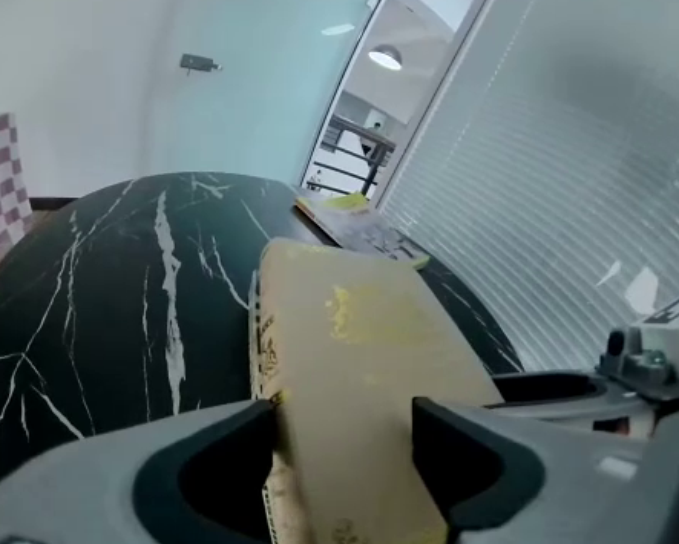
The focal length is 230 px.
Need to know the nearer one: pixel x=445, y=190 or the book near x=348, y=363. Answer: book near x=348, y=363
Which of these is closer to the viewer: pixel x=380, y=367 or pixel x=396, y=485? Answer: pixel x=396, y=485
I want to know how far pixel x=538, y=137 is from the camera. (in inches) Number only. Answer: 15.4
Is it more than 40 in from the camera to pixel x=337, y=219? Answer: no
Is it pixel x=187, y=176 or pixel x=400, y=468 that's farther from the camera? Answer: pixel x=187, y=176
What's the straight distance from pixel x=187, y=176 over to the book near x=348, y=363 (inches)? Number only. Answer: 19.8
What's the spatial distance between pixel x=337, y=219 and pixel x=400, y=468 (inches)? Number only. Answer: 17.0
